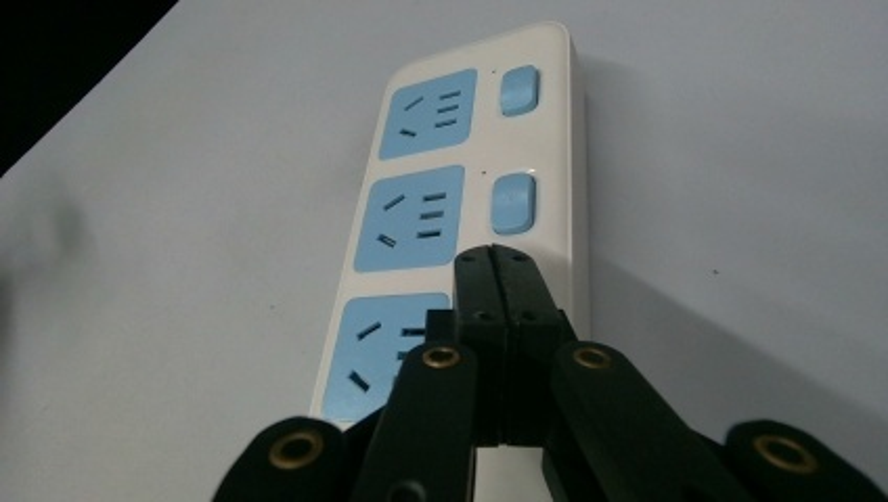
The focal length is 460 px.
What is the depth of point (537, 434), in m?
0.076
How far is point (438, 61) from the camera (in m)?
0.168
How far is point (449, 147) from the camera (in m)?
0.144
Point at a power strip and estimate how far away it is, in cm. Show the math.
Pixel: (476, 176)
Edges: (354, 224), (585, 224)
Apparent size = 585 − 354 = 231 px
True size ≈ 7.1 cm
Depth = focal length × true size / apparent size = 460 × 7.1 / 231 = 14.1 cm
